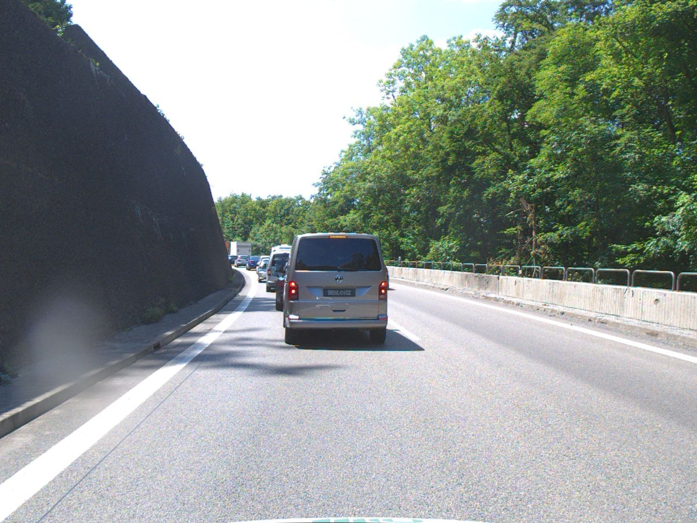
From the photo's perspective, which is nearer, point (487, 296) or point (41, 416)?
point (41, 416)

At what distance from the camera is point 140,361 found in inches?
397

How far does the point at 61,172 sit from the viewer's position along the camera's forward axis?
1187cm

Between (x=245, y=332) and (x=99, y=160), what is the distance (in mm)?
4602

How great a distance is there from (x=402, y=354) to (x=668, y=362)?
3.99 metres

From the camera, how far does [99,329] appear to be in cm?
1173

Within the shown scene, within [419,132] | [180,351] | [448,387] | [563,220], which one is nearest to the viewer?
[448,387]

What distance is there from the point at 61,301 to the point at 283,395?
4.40 metres

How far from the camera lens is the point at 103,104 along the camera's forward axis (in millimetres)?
16596

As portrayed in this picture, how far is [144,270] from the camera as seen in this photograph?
1601 cm

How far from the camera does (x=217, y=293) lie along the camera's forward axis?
2651cm

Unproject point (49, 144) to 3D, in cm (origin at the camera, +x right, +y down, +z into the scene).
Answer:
(-496, -185, 1154)

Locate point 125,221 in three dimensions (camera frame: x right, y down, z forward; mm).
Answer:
(-4970, -855, 15531)

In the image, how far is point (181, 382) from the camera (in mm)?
8452

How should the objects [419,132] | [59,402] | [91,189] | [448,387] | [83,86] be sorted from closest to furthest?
[59,402] → [448,387] → [91,189] → [83,86] → [419,132]

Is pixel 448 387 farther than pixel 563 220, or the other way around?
pixel 563 220

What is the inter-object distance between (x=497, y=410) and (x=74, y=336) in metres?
6.53

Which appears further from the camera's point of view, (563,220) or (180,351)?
(563,220)

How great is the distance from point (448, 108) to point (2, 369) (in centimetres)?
3765

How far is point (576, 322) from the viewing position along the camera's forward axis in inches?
671

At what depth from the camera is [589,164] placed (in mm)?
29349

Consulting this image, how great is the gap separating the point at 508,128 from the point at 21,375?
39.0 meters

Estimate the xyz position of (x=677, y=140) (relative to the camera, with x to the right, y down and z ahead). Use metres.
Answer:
(14.03, -4.90, 30.37)
